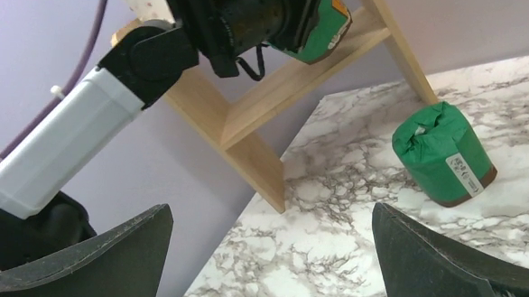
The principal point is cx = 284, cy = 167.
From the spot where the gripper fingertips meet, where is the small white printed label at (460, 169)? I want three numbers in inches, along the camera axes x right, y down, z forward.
9.5, -0.7, 12.7
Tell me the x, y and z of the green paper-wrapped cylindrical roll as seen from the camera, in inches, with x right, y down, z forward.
8.0, -1.2, 18.4
